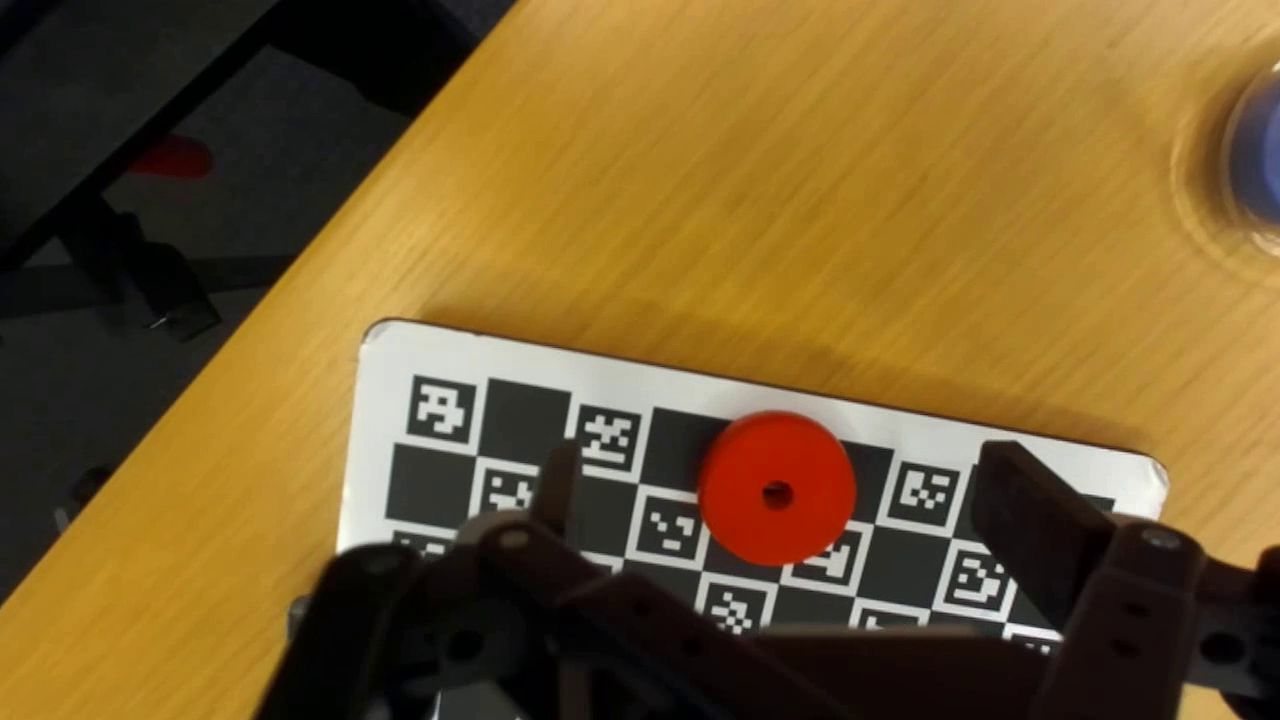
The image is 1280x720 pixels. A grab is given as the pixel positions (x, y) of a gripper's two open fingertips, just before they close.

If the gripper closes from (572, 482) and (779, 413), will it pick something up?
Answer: No

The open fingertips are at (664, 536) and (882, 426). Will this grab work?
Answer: Yes

